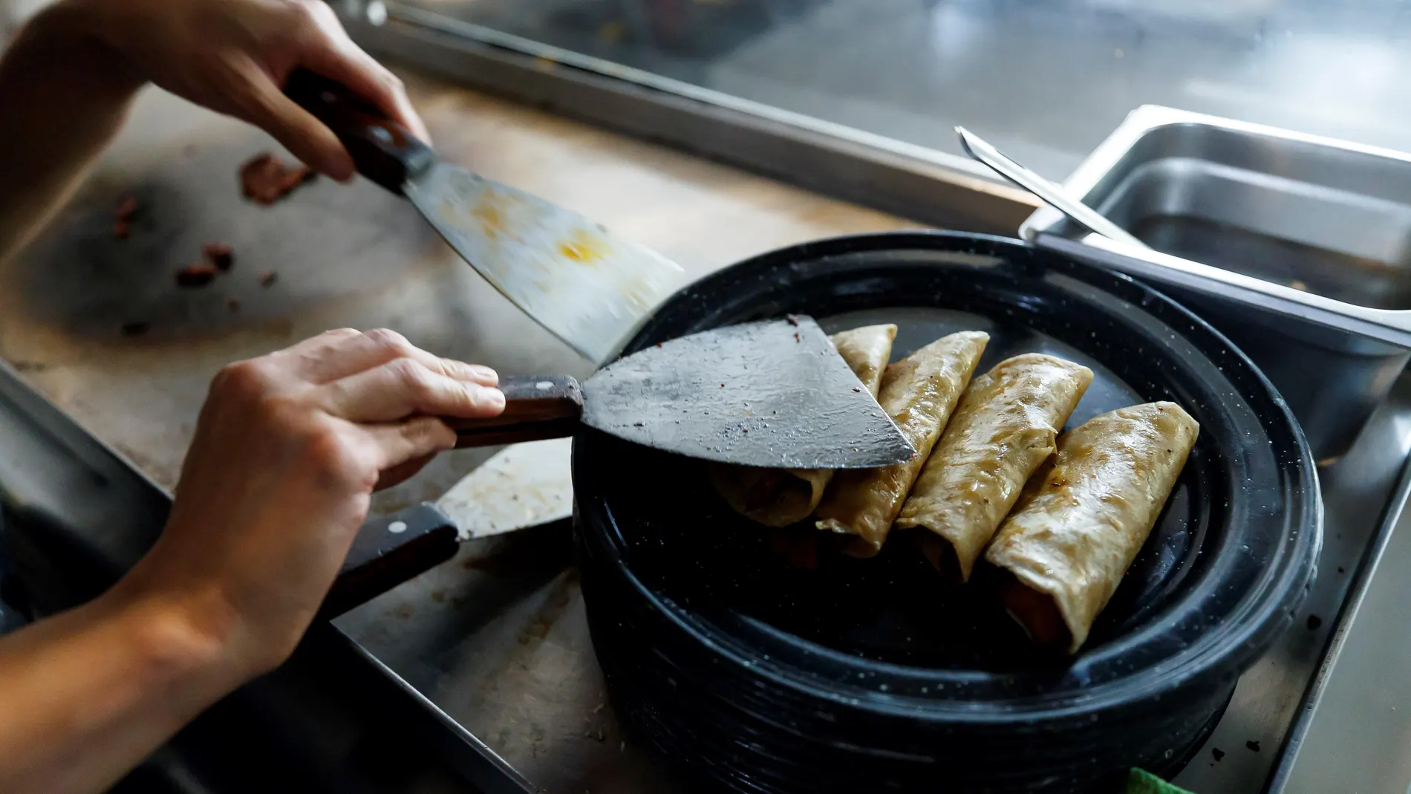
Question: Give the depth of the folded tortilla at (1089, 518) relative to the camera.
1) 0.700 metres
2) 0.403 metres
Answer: 2

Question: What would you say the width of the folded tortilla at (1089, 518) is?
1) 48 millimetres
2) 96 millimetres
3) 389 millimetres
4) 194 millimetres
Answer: 1

